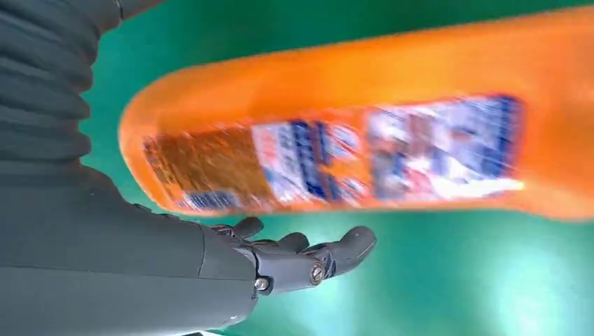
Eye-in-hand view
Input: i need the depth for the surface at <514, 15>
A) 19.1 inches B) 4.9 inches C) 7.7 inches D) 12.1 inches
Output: B
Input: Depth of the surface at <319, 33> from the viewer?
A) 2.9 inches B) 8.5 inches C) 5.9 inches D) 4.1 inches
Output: C
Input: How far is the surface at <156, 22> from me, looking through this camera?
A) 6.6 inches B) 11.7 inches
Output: A
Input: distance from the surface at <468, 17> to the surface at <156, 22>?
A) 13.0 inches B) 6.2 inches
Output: B
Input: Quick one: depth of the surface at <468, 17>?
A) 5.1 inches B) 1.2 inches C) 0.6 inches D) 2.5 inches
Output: A
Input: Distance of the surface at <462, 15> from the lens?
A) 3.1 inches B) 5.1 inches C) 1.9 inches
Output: B
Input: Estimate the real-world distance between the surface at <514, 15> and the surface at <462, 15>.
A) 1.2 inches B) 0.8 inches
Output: B
